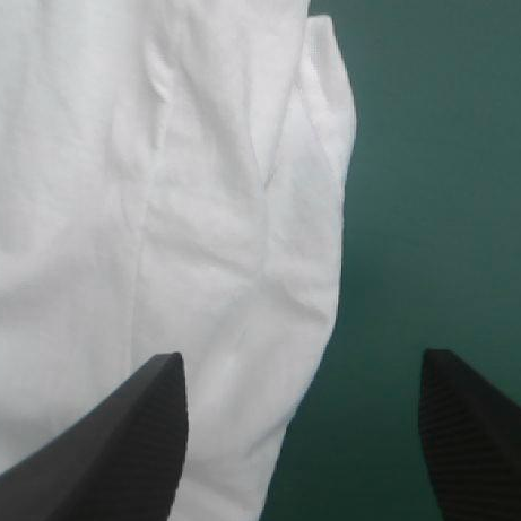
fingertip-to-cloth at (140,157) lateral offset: 54 millimeters left
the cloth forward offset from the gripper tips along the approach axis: 89 millimeters
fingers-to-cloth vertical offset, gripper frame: 33 millimeters up
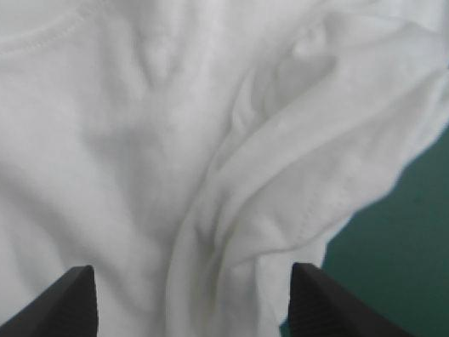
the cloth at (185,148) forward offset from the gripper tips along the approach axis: 59 millimeters
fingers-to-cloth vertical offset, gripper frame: 27 millimeters up
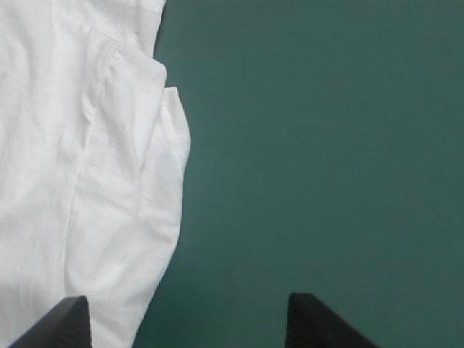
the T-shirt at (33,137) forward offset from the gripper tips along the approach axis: 194 millimeters
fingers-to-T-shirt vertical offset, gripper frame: 8 millimeters up
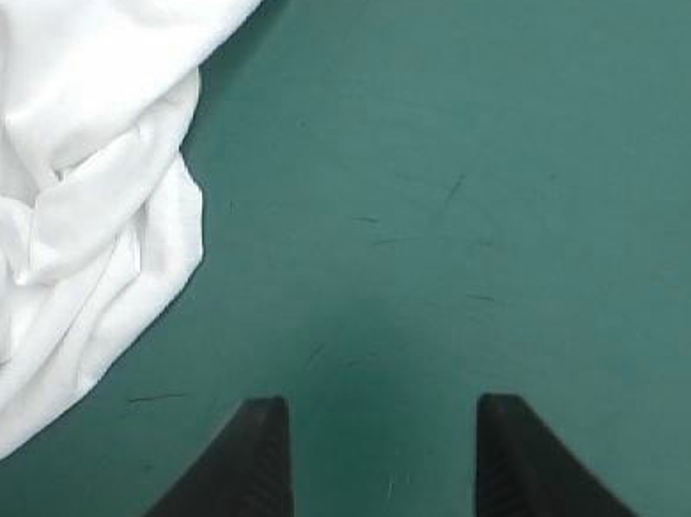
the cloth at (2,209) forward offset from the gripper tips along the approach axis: 183 millimeters
